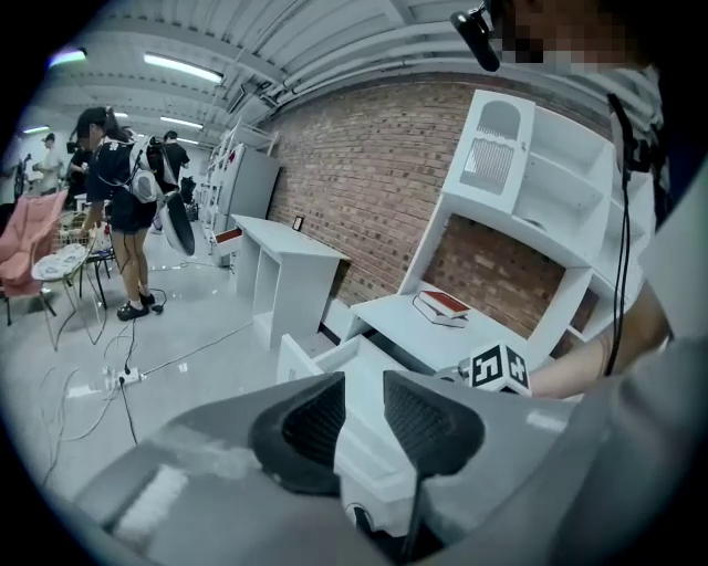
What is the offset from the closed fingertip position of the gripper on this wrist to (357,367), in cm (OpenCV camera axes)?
(-0.6, 23.3, 44.1)

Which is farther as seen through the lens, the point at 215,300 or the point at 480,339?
the point at 215,300

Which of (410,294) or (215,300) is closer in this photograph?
(410,294)

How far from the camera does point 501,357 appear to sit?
0.162 meters

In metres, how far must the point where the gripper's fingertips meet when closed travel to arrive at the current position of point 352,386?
0.464

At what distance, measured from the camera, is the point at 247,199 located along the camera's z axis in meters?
1.628

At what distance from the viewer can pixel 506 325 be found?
72.9cm

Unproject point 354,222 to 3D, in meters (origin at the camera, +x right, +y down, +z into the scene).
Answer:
(-0.022, -0.488, 1.242)

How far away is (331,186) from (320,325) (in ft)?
4.096

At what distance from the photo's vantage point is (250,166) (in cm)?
145.8

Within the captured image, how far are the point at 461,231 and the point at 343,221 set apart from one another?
0.869m

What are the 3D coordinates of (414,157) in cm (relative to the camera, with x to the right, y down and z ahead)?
(37.9, -85.8, 92.5)

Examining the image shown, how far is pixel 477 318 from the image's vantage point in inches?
28.74

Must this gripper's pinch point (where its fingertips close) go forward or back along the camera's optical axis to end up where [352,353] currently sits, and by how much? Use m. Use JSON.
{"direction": "forward", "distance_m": 0.464}

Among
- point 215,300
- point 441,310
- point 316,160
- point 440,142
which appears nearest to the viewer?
point 441,310

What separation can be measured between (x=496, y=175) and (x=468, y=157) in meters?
0.137

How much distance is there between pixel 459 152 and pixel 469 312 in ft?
2.479

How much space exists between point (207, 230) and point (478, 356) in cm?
360.1

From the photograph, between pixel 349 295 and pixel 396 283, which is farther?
pixel 349 295

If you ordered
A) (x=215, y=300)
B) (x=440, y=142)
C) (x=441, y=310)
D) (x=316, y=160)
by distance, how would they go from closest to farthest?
1. (x=441, y=310)
2. (x=440, y=142)
3. (x=215, y=300)
4. (x=316, y=160)

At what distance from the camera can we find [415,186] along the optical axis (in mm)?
954

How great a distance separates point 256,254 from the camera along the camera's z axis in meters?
1.417

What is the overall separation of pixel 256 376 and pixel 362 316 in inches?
33.13

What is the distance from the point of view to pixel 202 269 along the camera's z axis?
60.97 inches

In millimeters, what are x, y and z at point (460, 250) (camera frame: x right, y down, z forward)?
(584, -201, 850)

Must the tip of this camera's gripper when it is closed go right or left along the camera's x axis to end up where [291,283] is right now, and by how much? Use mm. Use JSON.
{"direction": "left", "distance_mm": 402}

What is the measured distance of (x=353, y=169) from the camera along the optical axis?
119.9 centimetres
